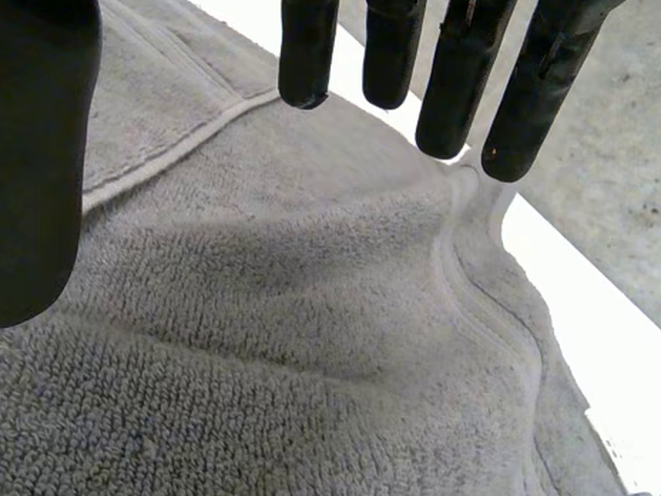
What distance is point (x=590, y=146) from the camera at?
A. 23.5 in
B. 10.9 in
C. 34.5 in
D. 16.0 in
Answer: A
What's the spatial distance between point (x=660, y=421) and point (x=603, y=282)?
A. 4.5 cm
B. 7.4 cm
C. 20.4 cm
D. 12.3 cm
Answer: C
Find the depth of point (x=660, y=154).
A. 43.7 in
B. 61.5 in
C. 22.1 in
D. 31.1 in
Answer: C
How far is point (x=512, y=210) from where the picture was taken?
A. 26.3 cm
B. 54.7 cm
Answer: B
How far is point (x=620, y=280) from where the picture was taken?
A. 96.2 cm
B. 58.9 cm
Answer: B
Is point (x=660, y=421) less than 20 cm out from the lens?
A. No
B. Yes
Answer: A
